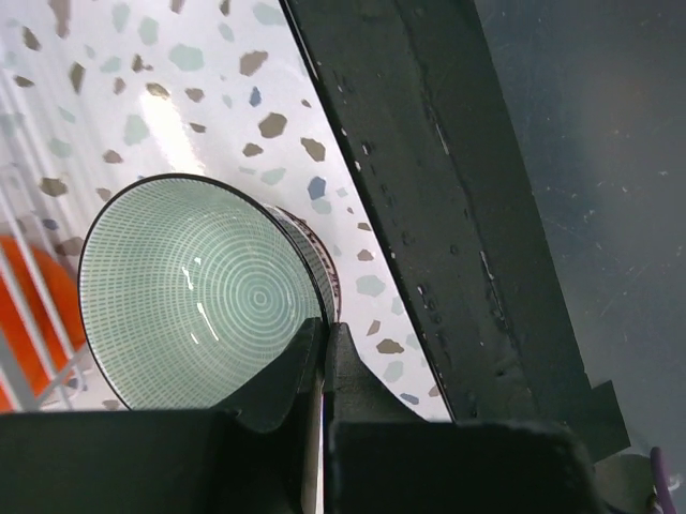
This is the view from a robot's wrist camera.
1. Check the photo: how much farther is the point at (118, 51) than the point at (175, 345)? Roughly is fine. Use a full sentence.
Relative to the camera, the point at (118, 51) is deeper than the point at (175, 345) by 3 in.
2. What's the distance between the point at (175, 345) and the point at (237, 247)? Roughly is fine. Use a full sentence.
Between the point at (175, 345) and the point at (237, 247), the distance is 2 in.
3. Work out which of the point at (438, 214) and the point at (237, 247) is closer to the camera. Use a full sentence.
In the depth comparison of the point at (438, 214) and the point at (237, 247), the closer one is the point at (237, 247).
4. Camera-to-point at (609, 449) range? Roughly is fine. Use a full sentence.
From the viewpoint of this photo, the point at (609, 449) is 14 in away.
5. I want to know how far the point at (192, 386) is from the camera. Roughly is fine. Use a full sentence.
The point at (192, 386) sits 7 in from the camera.
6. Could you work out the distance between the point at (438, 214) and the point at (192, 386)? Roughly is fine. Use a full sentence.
Going straight from the point at (438, 214) to the point at (192, 386) covers 8 in.
